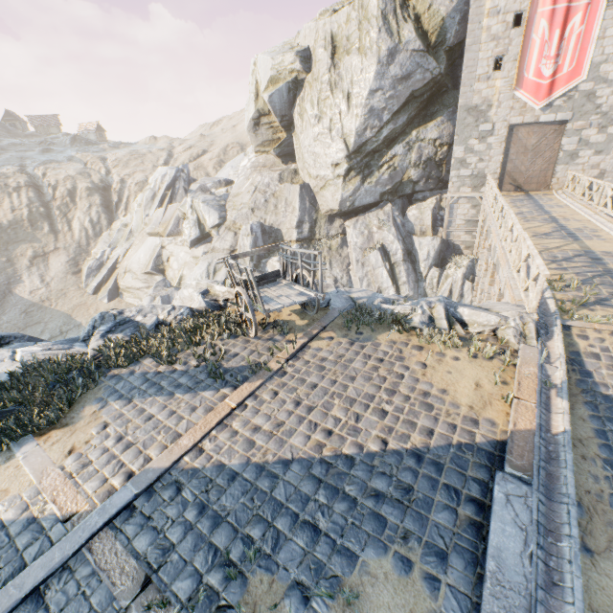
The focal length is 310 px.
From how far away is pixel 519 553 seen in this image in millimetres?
2990

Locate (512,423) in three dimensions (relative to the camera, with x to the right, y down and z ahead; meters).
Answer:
(2.87, 1.63, 4.27)

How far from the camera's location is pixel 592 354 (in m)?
5.81

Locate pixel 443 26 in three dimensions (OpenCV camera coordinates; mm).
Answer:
(8822, -17981, 19672)

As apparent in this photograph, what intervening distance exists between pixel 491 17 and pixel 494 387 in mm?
22703

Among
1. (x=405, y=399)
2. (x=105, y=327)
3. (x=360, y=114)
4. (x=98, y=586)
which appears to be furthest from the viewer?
(x=360, y=114)

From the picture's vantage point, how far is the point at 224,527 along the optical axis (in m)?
3.53

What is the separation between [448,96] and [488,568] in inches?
1043

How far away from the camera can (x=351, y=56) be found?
21.7 metres

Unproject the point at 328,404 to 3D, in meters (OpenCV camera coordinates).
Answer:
(0.36, 1.63, 5.08)

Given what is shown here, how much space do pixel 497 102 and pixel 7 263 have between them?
151 feet

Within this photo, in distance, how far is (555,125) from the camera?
18.4m

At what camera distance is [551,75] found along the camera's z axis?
677 inches

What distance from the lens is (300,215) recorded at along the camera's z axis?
2655 cm

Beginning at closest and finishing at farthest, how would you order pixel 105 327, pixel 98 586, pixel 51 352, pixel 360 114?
pixel 98 586
pixel 51 352
pixel 105 327
pixel 360 114

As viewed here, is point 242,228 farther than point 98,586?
Yes

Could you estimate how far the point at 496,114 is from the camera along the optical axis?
19.1 meters

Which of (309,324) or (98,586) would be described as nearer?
(98,586)

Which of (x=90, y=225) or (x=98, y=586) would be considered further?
(x=90, y=225)

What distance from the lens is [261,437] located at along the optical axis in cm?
461

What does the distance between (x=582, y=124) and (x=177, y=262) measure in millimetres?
31587

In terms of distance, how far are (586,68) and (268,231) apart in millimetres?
22450

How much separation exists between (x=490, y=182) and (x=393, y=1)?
46.2 feet
